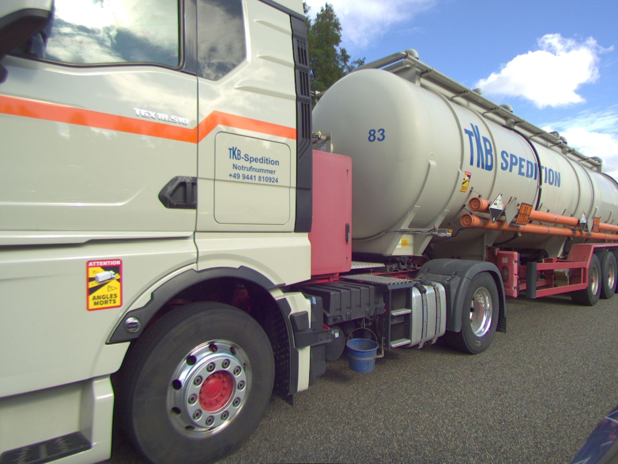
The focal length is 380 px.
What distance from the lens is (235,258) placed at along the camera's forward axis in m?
2.52

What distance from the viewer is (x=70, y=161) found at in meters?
1.92

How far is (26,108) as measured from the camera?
1.82m

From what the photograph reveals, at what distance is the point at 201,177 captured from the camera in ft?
7.74

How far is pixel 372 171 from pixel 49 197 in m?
3.25

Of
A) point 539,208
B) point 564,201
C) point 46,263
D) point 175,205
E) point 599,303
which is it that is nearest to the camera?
point 46,263

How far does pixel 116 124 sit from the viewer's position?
6.76ft

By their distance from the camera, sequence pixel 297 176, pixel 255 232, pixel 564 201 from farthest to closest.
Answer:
pixel 564 201 → pixel 297 176 → pixel 255 232

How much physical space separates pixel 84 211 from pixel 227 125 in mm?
985

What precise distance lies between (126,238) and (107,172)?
36 centimetres

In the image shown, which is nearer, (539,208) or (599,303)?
(539,208)

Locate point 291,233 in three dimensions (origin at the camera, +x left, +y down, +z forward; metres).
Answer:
(0.13, 0.01, 2.85)

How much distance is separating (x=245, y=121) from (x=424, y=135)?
2376 millimetres

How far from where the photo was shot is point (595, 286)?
8076 millimetres

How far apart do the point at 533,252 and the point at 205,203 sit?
918 centimetres

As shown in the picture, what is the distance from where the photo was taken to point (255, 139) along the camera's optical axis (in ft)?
8.58

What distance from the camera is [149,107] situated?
2149mm

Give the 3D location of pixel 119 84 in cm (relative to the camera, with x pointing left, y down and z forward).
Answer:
(103, -77, 207)

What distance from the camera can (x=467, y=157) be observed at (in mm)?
4751

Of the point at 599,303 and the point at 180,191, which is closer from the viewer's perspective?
the point at 180,191

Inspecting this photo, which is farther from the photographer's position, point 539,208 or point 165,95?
point 539,208

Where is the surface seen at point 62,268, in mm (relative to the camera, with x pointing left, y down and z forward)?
(1208, 173, 1881)

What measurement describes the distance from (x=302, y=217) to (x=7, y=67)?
187cm
